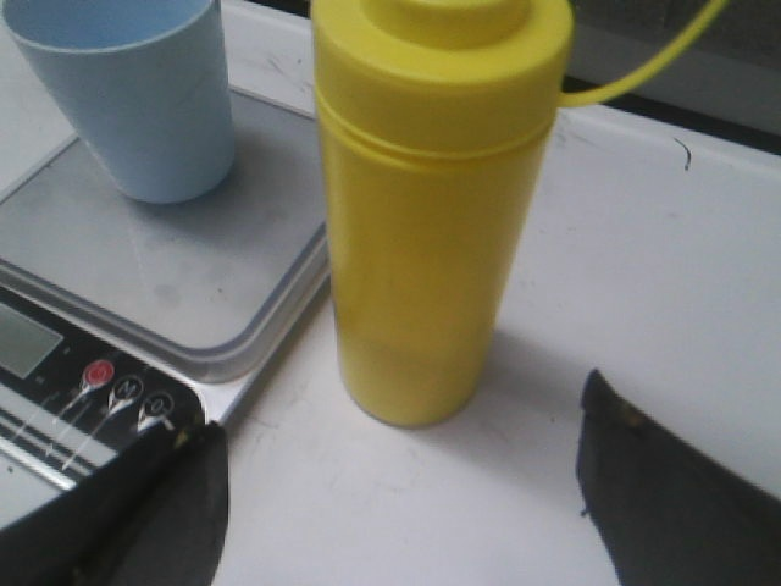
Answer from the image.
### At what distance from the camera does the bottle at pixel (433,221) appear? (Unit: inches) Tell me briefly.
6.0 inches from the camera.

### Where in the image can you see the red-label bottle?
I can't see the red-label bottle here.

